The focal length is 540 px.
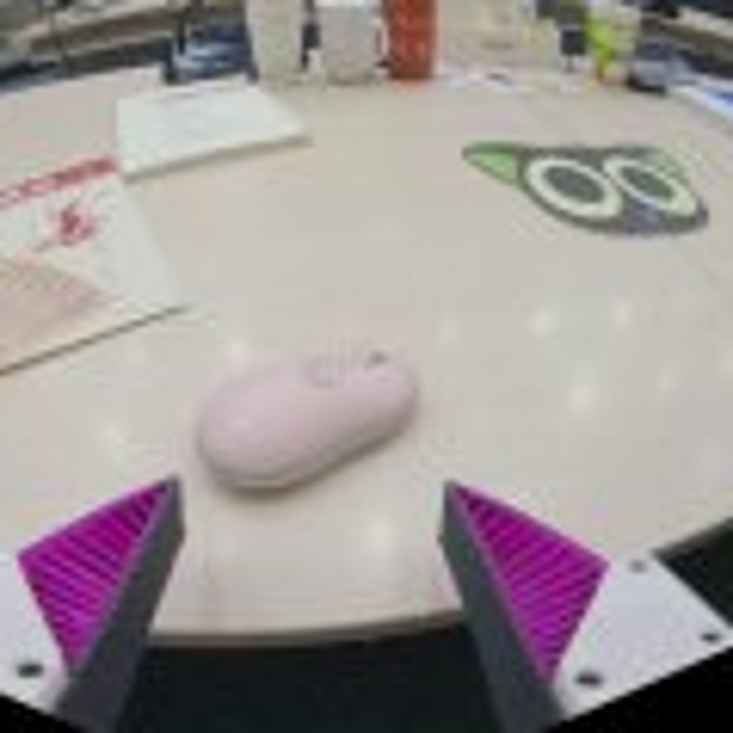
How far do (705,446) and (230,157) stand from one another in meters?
0.443

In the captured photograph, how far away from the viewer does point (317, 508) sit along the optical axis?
0.738 feet

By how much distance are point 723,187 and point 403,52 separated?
433mm

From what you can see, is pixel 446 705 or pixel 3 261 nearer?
pixel 3 261

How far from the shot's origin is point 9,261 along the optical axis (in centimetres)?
33.7

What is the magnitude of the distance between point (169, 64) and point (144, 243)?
44.9cm

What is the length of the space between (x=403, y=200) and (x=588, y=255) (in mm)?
149

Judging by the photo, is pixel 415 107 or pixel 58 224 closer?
pixel 58 224

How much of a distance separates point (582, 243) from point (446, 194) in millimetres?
118

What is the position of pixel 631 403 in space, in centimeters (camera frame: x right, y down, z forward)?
(14.3, 2.4, 26.6)

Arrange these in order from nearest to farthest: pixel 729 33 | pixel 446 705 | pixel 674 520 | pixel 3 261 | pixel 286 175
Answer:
pixel 674 520 < pixel 3 261 < pixel 286 175 < pixel 446 705 < pixel 729 33

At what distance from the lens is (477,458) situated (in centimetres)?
24.4

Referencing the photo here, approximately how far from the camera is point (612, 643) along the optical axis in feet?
0.263

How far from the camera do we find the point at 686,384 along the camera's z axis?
27.4 cm

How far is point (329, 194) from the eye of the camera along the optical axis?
41.4 cm

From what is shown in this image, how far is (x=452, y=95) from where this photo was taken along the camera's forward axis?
1.976ft

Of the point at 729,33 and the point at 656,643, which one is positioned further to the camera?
the point at 729,33

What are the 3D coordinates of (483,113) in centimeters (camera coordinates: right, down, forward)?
(14.0, -28.3, 55.9)

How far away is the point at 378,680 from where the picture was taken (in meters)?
0.866

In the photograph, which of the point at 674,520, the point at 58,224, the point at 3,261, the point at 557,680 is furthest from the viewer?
the point at 58,224

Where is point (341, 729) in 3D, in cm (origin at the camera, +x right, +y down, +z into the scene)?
(-2.4, 65.4, 79.0)

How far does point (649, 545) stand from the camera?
0.683 feet

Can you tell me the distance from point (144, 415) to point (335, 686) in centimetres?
83.2
